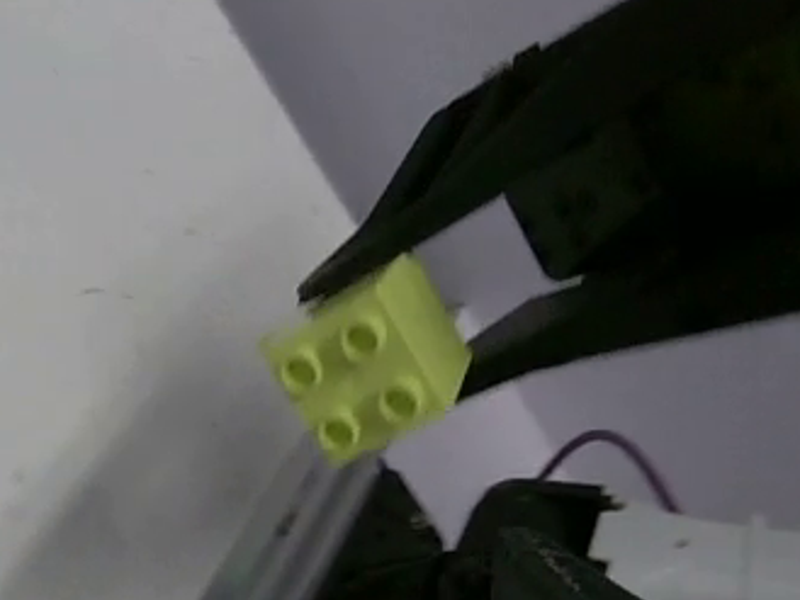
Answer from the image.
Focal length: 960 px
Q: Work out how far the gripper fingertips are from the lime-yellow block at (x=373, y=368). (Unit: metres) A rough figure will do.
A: Close to 0.07 m.
